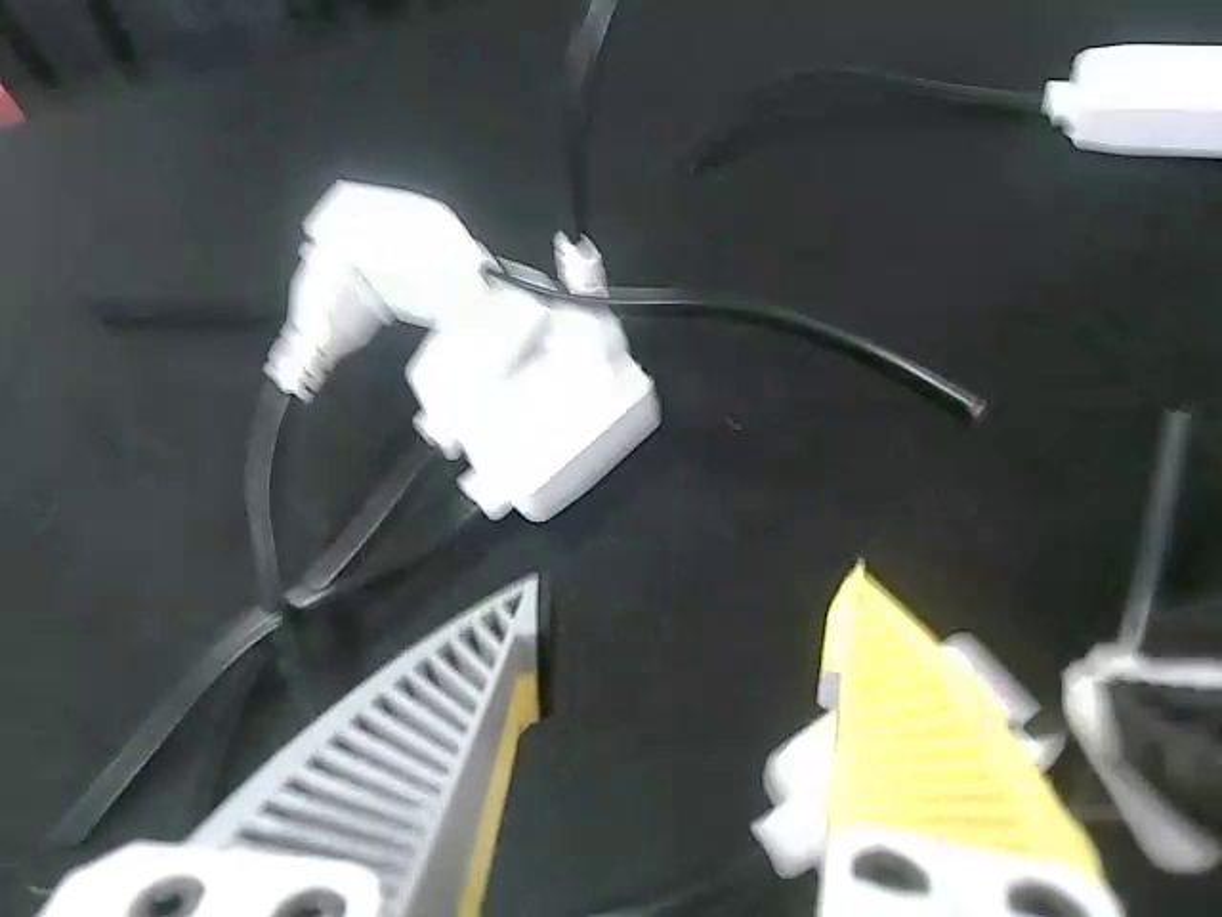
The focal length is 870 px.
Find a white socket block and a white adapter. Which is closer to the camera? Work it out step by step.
White socket block: pixel (526, 392), depth ~ 23.7 cm
White adapter: pixel (1146, 98), depth ~ 27.0 cm
Depths: 23.7 < 27.0
Answer: white socket block
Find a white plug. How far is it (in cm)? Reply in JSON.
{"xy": [373, 277], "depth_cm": 24.4}
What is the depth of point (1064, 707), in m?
0.192
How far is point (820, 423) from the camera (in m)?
0.241
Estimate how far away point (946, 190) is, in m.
0.287
